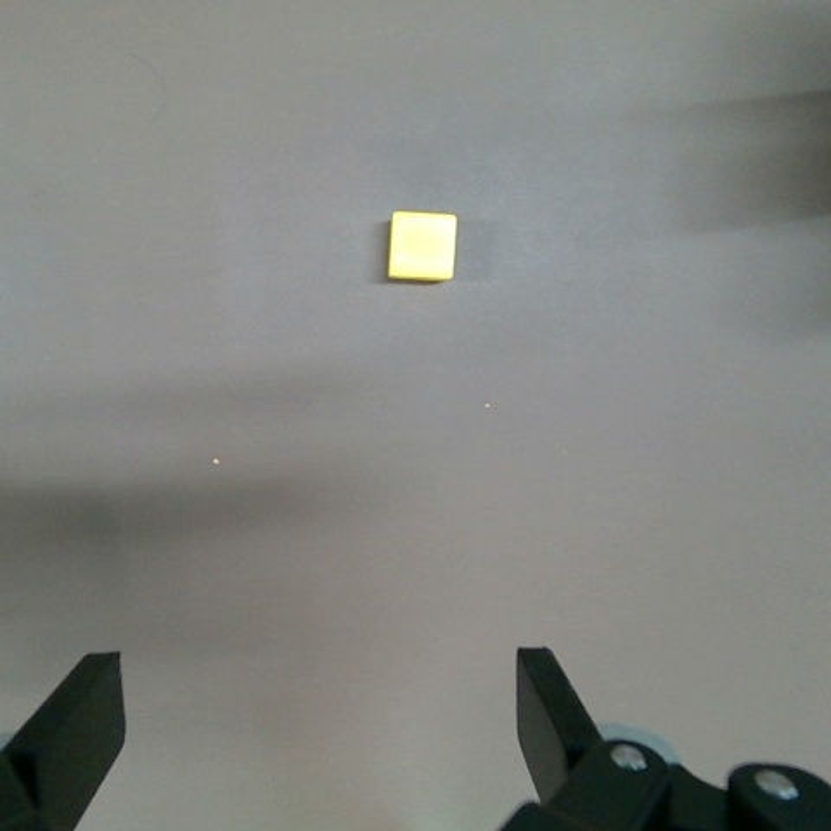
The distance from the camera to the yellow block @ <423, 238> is 20 inches.
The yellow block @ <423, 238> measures 2 inches across.
